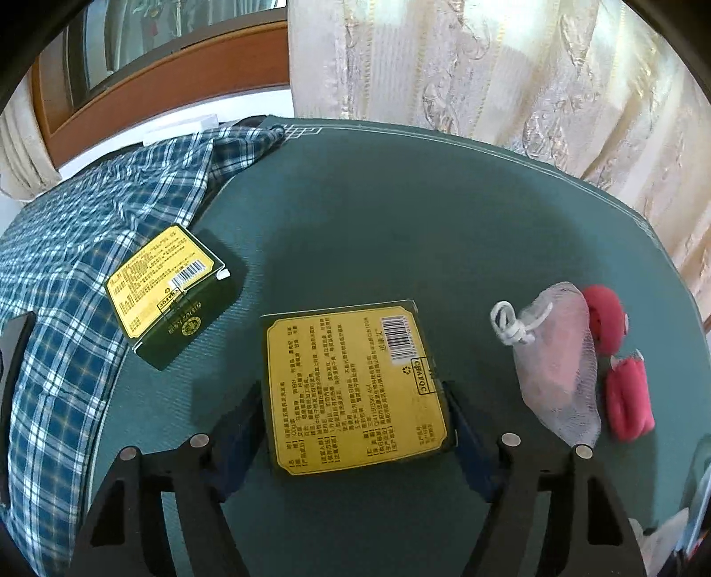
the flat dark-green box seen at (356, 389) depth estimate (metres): 0.093
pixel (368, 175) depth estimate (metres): 0.244
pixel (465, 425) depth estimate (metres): 0.081
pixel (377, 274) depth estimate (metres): 0.171
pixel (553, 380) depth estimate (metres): 0.096
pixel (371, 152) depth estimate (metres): 0.277
